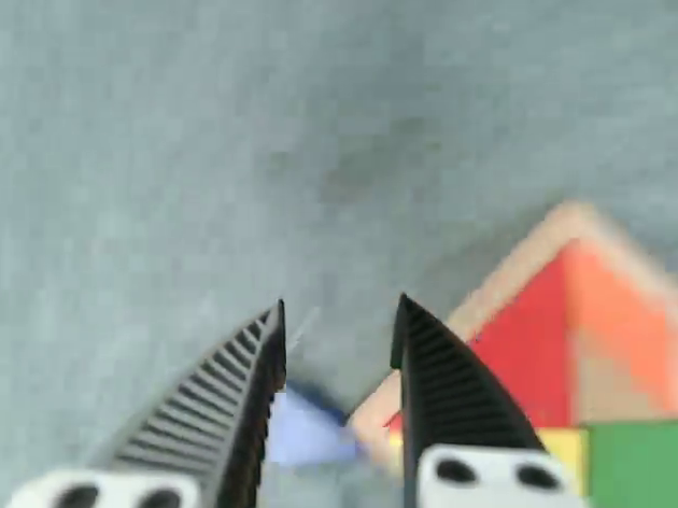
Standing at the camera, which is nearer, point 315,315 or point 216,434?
point 216,434

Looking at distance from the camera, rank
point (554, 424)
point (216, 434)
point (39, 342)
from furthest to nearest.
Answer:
1. point (39, 342)
2. point (554, 424)
3. point (216, 434)

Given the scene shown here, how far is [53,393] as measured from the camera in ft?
0.67

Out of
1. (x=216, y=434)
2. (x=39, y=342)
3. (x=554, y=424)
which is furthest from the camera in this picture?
(x=39, y=342)

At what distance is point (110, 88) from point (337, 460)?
7.03 inches

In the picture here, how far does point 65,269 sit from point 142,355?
49 mm

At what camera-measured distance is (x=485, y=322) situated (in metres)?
0.18

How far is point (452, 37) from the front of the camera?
0.629ft

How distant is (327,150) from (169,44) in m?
0.08

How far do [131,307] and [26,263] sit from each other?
5.0 centimetres

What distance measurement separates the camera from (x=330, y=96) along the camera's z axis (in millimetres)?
195

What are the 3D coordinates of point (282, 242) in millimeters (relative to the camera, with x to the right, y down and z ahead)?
(-23, -5, 197)

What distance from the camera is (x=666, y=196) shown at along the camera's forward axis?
0.19m

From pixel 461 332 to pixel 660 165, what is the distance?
0.10 meters

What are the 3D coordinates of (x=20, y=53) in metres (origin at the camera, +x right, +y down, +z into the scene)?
(-0.137, -0.086, 0.208)

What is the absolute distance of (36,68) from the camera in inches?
8.16

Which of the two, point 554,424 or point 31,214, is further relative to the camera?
point 31,214

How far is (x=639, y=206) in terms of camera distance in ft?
0.61

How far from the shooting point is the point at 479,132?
0.19m

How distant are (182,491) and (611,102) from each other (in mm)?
195

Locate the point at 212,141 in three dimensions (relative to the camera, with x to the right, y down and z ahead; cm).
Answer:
(-5.2, -4.6, 19.9)

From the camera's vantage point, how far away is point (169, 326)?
0.20 m
